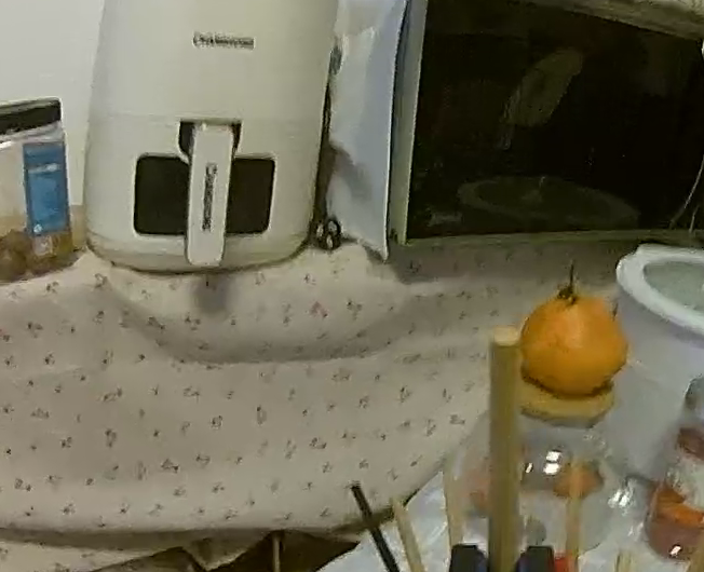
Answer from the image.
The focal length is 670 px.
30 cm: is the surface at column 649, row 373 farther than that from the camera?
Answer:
Yes.
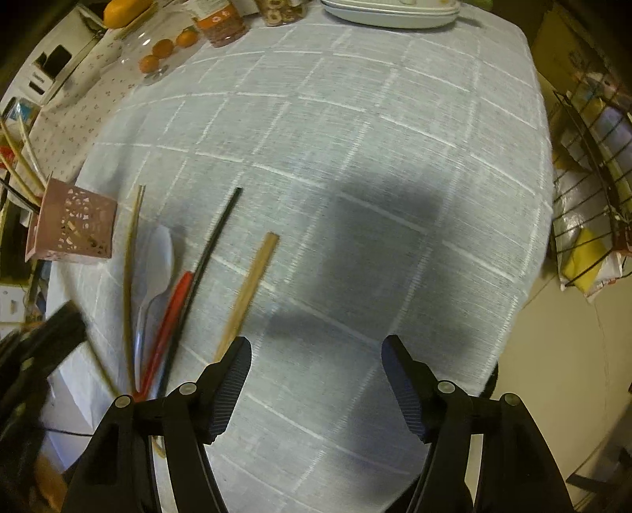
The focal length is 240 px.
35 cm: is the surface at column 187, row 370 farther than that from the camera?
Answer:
No.
